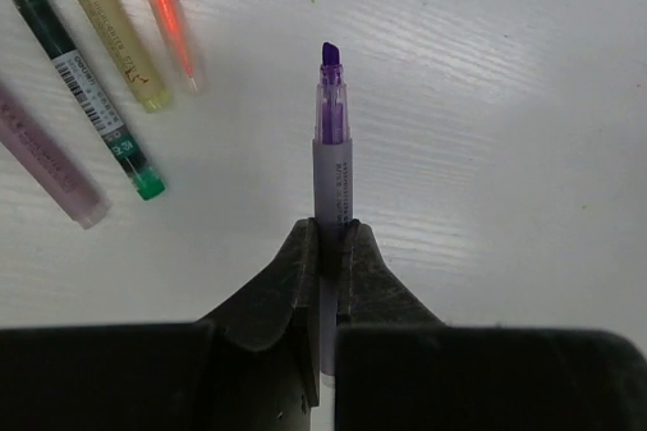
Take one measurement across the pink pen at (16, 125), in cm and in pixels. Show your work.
Actual size ~ 1.3 cm
Opposite edges: (0, 141), (28, 115)
Apparent size = sqrt((28 - 0)**2 + (141 - 115)**2) = 38 px
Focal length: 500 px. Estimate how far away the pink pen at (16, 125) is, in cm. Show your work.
Distance = focal length * actual size / apparent size = 500 * 1.3 / 38 = 17.1 cm
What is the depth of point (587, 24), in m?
0.22
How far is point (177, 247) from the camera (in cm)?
20.3
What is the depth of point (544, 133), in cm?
23.4
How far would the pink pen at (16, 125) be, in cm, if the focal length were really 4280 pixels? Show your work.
Distance = focal length * actual size / apparent size = 4280 * 1.3 / 38 = 146.4 cm
